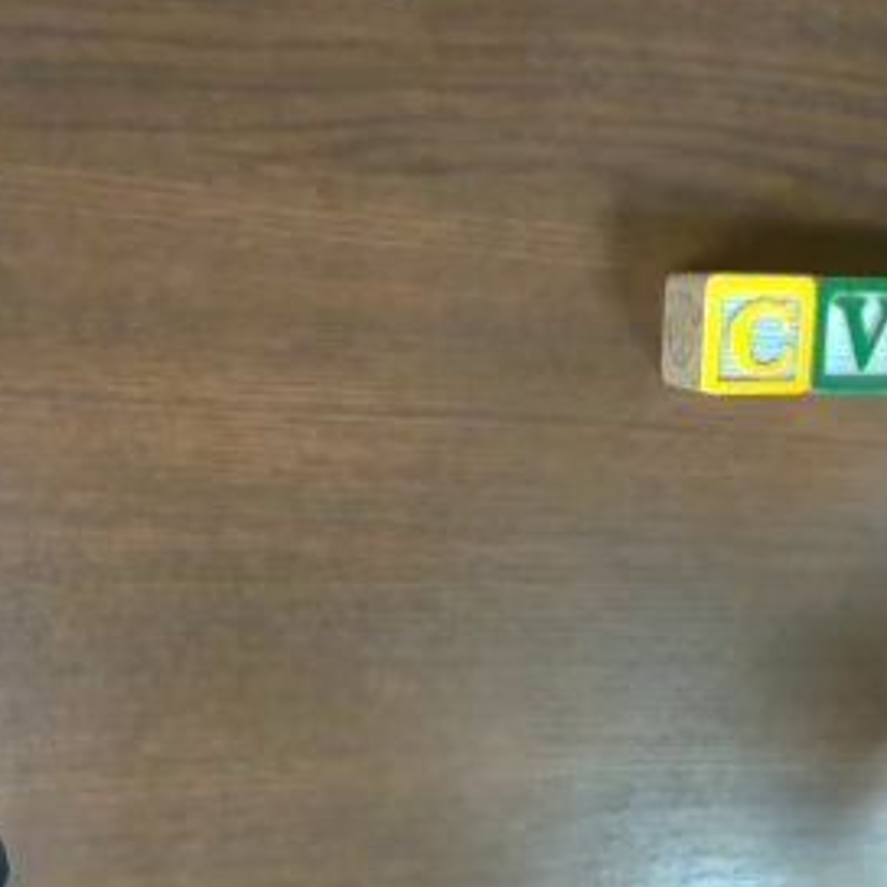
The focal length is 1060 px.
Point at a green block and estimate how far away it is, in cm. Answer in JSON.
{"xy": [869, 311], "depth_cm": 27.4}
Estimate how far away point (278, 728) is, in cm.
29.4
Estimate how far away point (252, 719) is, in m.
0.29
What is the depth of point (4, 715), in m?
0.28
